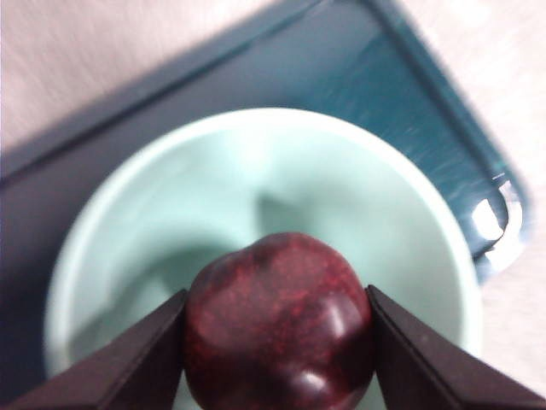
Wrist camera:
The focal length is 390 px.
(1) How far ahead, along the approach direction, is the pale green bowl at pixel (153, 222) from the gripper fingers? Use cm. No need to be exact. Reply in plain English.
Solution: The pale green bowl at pixel (153, 222) lies ahead of the gripper tips, along the gripper axis, by 2 cm.
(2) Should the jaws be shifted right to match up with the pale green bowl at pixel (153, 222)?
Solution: nope
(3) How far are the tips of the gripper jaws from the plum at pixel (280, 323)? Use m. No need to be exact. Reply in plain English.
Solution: The gap from the gripper tips to the plum at pixel (280, 323) is around 0.03 m.
